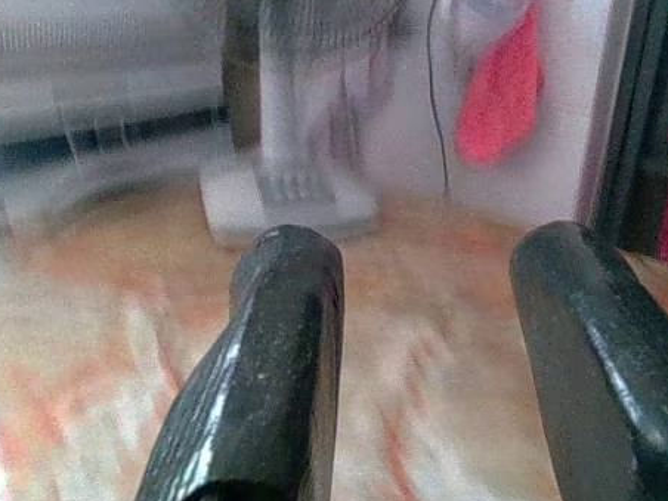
> Of the two, the surface at column 571, row 246 and the surface at column 157, row 466, which is closest to the camera?
the surface at column 157, row 466
> What's the camera depth reading for the surface at column 374, row 418?
about 48 cm
> How far away from the viewer does the surface at column 92, row 458 sit?
about 45 cm
> The surface at column 614, row 356 — depth?
about 6 cm
> Say the depth of the surface at column 438, row 283.
about 68 cm
> So how far is the surface at column 614, row 356 from the surface at column 374, row 418?
about 43 cm
> How far is the surface at column 380, row 67 from me, looking through this camera?
about 106 cm
